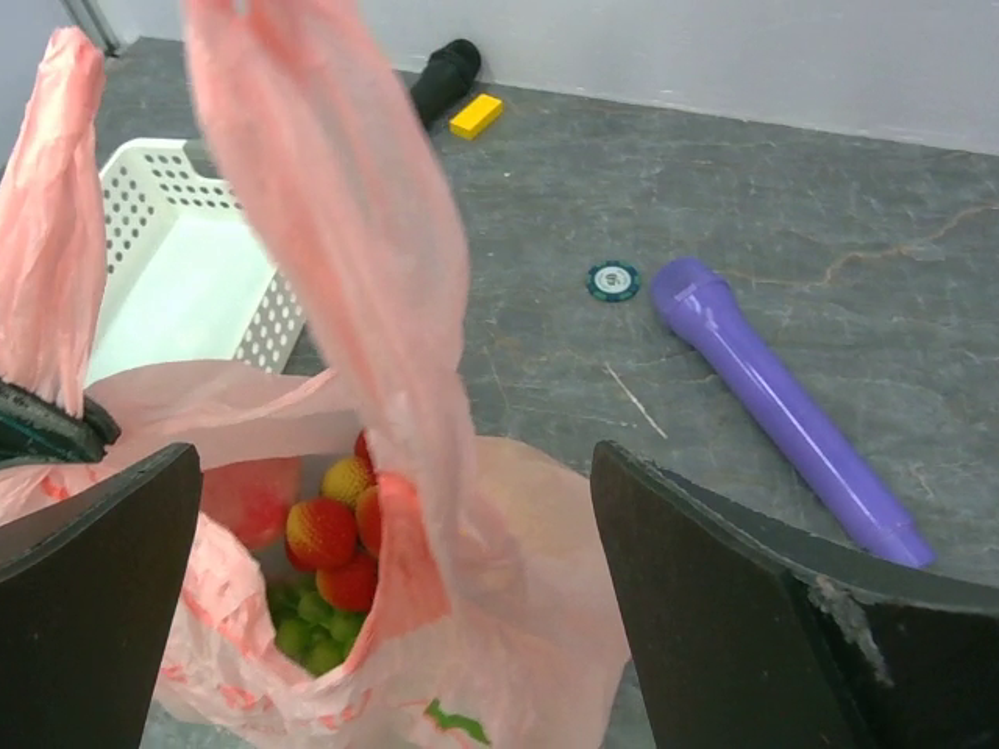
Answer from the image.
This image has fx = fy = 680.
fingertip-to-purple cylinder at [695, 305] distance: 36.2 cm
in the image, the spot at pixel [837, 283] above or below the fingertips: above
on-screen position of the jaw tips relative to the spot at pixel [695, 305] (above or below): below
